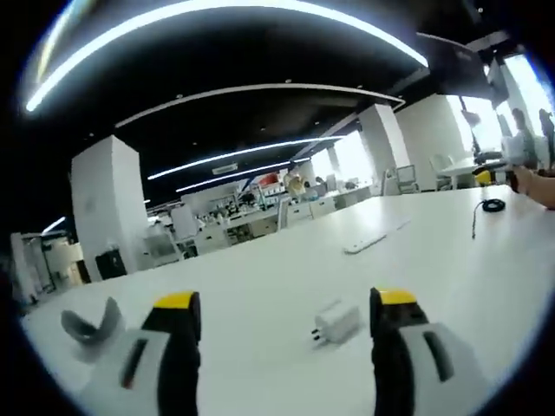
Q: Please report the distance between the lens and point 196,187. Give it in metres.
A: Estimated at 4.84 metres.
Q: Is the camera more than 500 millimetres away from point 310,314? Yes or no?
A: no
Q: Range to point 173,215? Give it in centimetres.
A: 205 centimetres from the camera.
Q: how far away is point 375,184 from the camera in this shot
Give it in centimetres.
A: Around 299 centimetres.
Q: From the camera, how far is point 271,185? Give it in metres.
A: The depth is 5.04 metres.
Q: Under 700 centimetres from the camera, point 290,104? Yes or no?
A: yes
